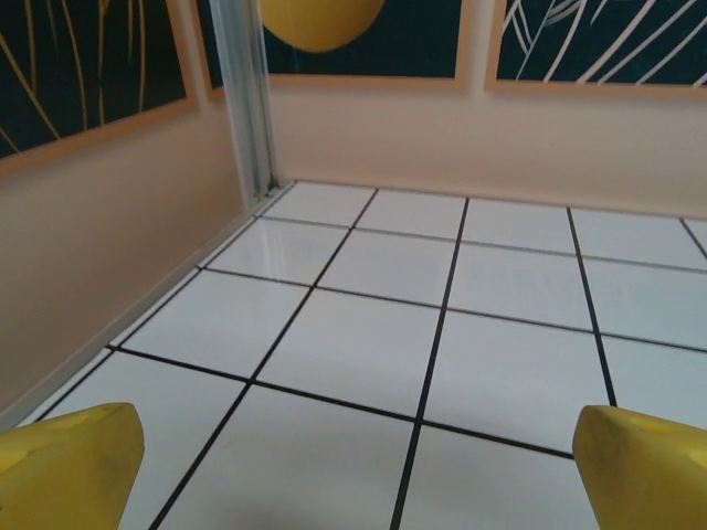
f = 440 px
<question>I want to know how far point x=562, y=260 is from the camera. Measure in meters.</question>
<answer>It's about 0.359 meters away.</answer>
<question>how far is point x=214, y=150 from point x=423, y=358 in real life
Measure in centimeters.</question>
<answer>That's roughly 35.0 centimeters.</answer>
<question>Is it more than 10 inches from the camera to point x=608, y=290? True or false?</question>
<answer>True</answer>
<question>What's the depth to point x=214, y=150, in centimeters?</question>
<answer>Roughly 49.0 centimeters from the viewpoint.</answer>
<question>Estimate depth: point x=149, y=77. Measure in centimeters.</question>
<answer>Roughly 38.9 centimeters.</answer>
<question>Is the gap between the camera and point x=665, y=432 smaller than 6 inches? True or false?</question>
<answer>True</answer>
